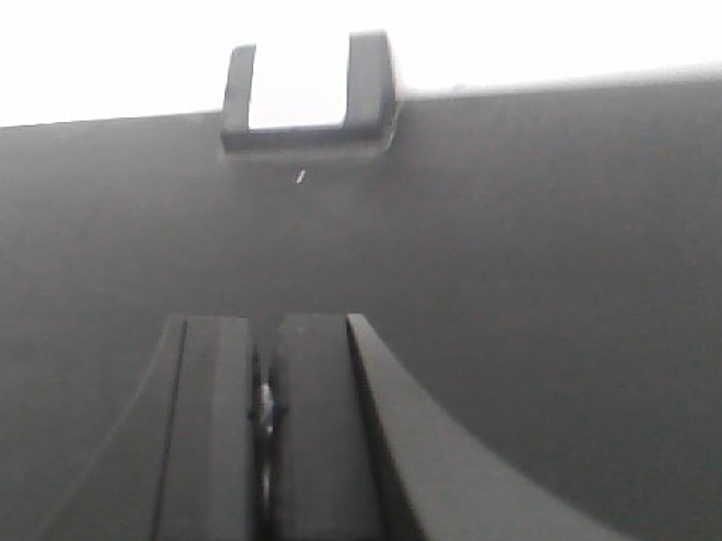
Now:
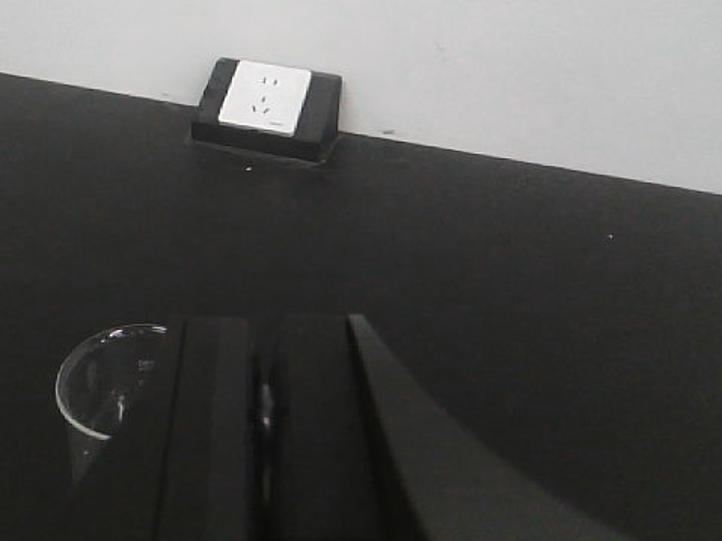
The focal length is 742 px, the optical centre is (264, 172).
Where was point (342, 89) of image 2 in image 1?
[390, 47]
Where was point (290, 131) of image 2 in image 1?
[339, 116]
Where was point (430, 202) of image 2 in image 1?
[539, 166]
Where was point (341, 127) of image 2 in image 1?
[399, 95]
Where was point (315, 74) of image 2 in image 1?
[355, 35]
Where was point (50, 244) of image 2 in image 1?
[77, 347]
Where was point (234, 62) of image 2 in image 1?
[251, 48]
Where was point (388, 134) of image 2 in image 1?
[459, 90]
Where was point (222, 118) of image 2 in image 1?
[252, 121]
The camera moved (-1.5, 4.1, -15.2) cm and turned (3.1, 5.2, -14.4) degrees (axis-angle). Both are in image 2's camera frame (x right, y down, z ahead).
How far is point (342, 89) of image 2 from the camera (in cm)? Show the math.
Same point in image 1: (390, 47)
Lens distortion: small
Without the rotation = (390, 47) rotated by (-3.1, -5.2, 14.4) degrees = (343, 115)
Disparity in y = 115 − 89 = 26 px
Pixels from centre = 115 − 172 = -57 px
Depth = (focal length × move down − pixels from centre × move ahead) / disparity = (742 × 4.1 − (-57) × (-15.2)) / 26 = (3042.2 − 866.4) / 26 = 2175.8 / 26 = 83.7 cm
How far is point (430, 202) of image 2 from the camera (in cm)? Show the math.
Same point in image 1: (539, 166)
Lens distortion: small
Without the rotation = (539, 166) rotated by (-3.1, -5.2, 14.4) degrees = (454, 264)
Disparity in y = 264 − 202 = 62 px
Pixels from centre = 264 − 172 = 92 px
Depth = (focal length × move down − pixels from centre × move ahead) / disparity = (742 × 4.1 − 92 × (-15.2)) / 62 = (3042.2 − (-1398.4)) / 62 = 4440.6 / 62 = 71.6 cm
